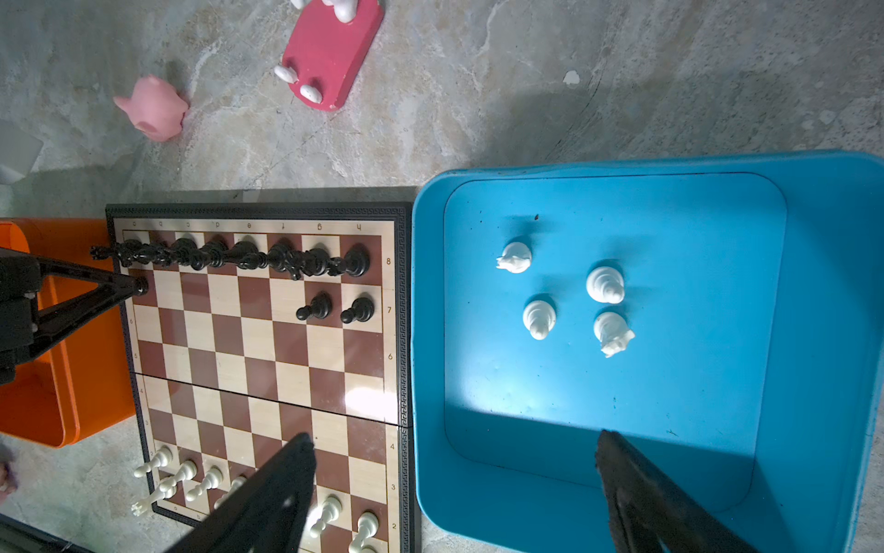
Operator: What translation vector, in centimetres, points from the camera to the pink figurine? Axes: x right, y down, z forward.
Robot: (-22.4, -11.5, 23.2)
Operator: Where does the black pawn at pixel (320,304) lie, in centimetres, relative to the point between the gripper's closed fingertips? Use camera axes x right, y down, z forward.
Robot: (-9.2, -3.0, 12.2)
